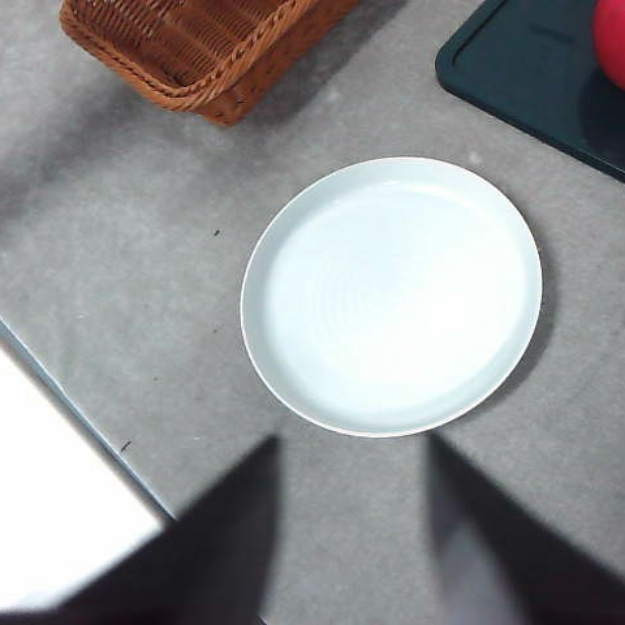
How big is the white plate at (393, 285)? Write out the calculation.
Actual span ~ 18.4 cm
Edges: (241, 297), (541, 297)
Apparent span = 541 - 241 = 300 px
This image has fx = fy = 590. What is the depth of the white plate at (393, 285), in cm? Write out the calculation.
Distance = focal length * actual span / apparent span = 590 * 18.4 / 300 = 36.2 cm
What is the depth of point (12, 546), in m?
0.368
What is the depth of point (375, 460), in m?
0.336
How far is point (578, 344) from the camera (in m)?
0.333
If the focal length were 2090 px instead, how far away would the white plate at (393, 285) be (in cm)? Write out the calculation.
Distance = focal length * actual span / apparent span = 2090 * 18.4 / 300 = 128.2 cm
